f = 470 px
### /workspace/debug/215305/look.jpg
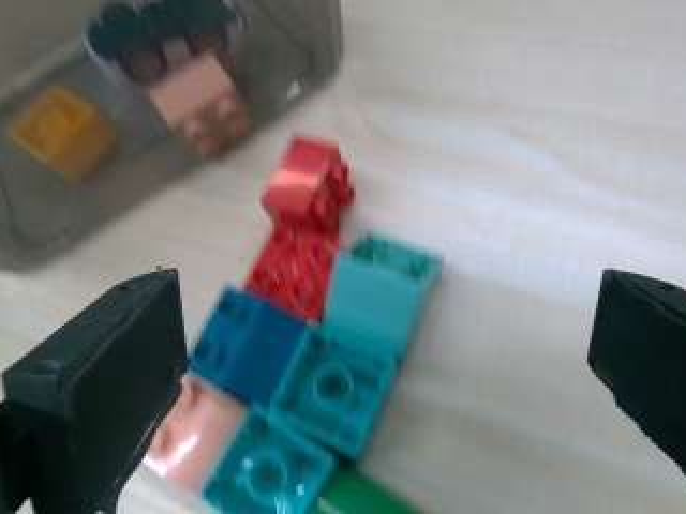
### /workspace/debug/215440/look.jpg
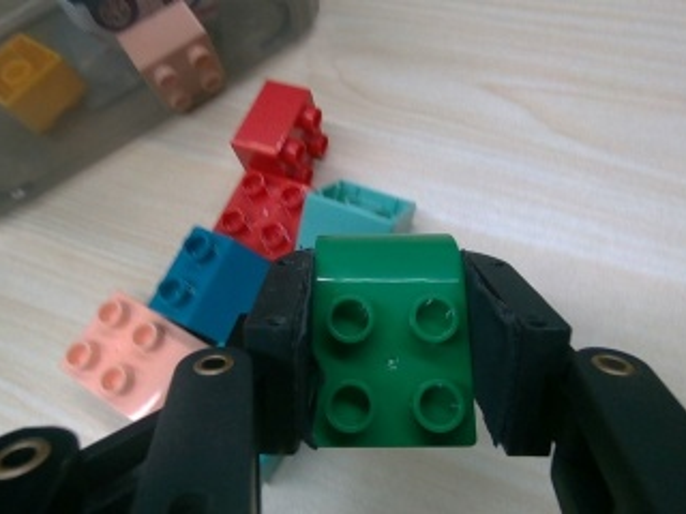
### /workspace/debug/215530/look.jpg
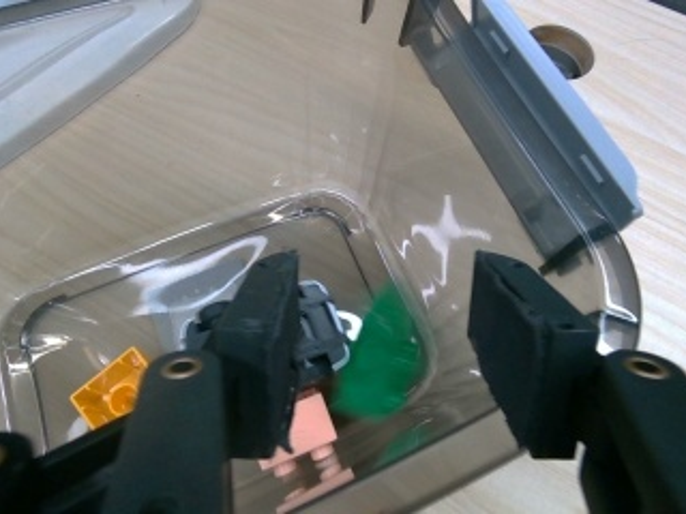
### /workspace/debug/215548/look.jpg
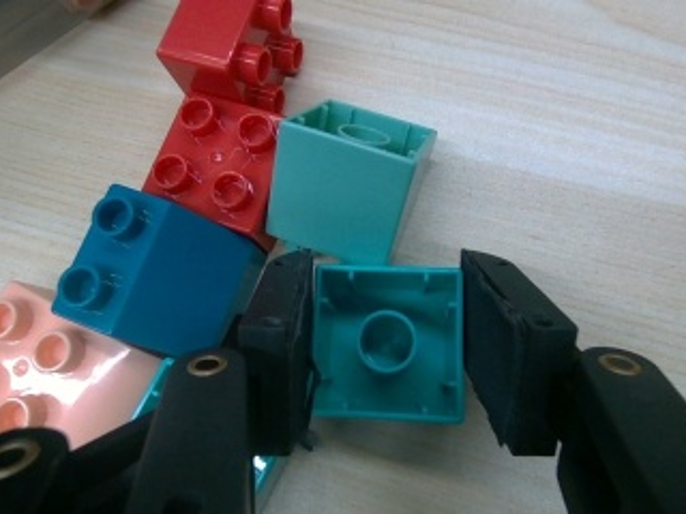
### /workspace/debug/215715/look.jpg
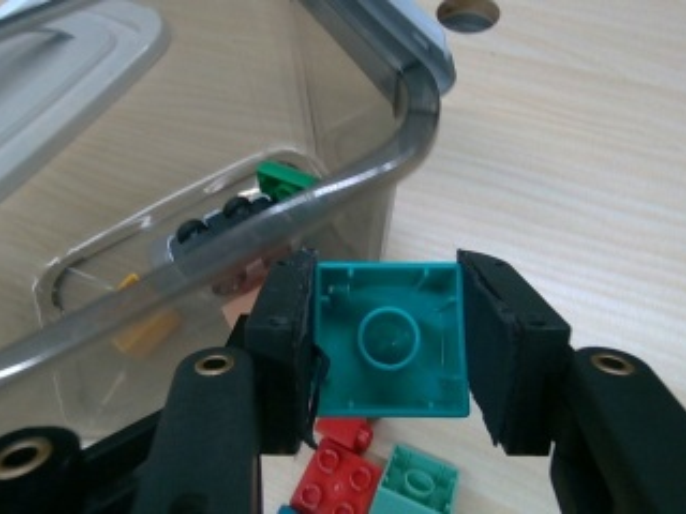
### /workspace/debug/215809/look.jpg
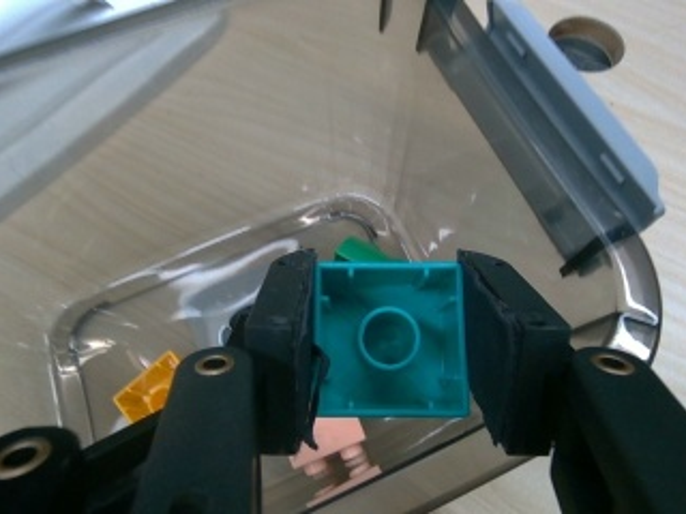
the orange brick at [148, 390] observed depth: 20.9 cm.
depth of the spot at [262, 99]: 19.6 cm.
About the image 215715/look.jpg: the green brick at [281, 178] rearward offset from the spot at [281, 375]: 18.1 cm.
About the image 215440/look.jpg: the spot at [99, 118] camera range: 21.0 cm.
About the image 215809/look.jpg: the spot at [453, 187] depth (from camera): 18.5 cm.
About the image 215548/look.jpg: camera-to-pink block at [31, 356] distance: 10.4 cm.
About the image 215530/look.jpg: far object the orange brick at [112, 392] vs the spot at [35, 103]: The spot at [35, 103].
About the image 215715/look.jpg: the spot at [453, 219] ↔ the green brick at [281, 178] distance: 10.6 cm.
